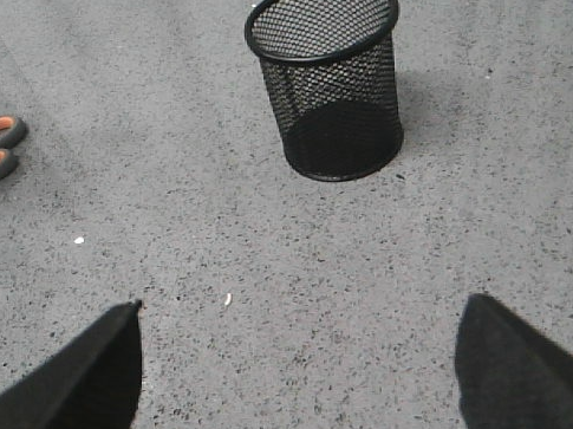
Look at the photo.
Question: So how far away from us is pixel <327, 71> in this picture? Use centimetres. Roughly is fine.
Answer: 31 centimetres

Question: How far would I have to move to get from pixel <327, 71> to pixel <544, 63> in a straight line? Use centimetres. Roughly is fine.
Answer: 19 centimetres

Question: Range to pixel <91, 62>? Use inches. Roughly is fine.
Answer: 21 inches

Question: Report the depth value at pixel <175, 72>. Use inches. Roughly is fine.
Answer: 20 inches

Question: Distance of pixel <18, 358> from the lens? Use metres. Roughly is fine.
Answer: 0.33 metres

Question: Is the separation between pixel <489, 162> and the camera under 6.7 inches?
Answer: no

